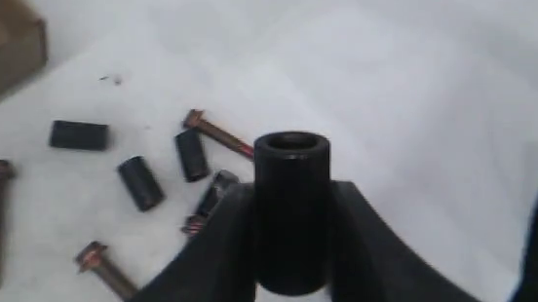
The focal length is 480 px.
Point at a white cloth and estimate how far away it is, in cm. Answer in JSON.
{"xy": [382, 18], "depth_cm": 49.4}
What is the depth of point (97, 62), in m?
0.367
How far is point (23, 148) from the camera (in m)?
0.319
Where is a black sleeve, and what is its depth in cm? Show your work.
Location: (293, 165)
Edges: (292, 132), (292, 295)
Apparent span = 295 - 132 = 163 px
Real span ~ 3.7 cm
Distance from the camera = focal length * real span / apparent span = 480 * 3.7 / 163 = 10.9 cm
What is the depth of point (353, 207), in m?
0.100
